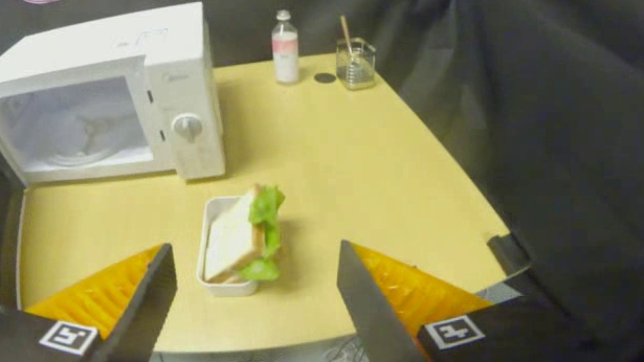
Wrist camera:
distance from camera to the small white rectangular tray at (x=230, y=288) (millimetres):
382
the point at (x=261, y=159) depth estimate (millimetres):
591
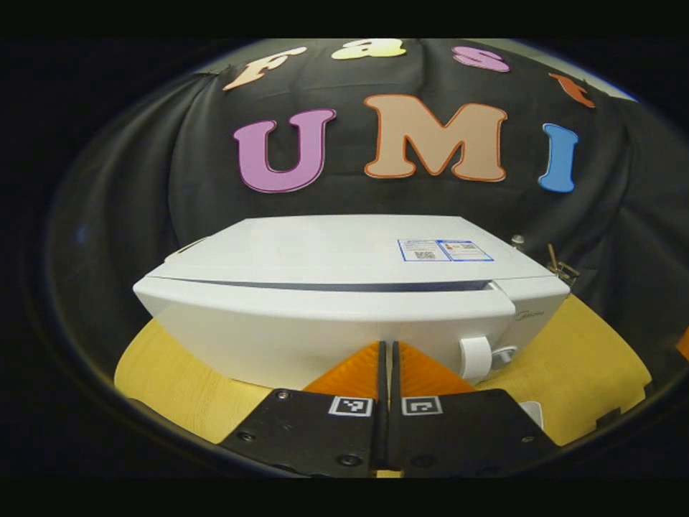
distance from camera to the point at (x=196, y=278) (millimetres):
175
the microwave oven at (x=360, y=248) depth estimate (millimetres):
231
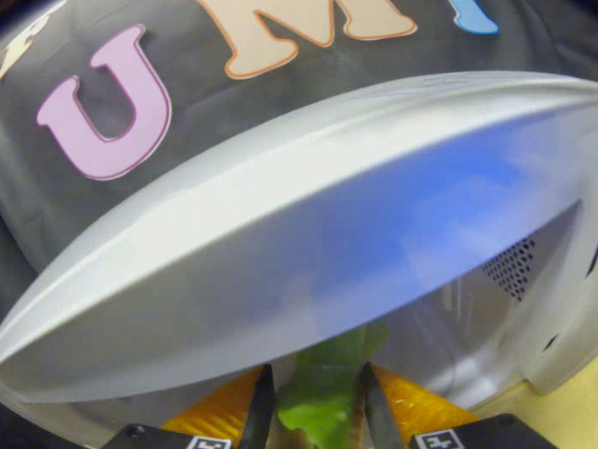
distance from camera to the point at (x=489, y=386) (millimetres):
128
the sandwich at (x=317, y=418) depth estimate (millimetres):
88
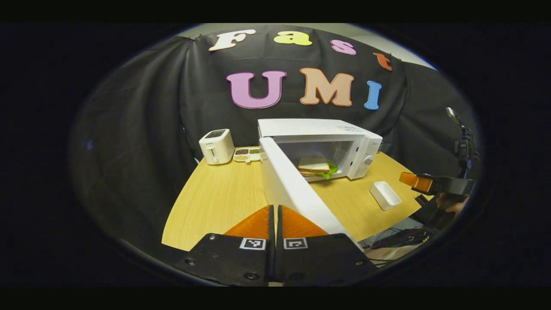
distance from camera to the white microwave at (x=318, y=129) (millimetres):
406
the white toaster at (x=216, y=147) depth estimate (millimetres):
566
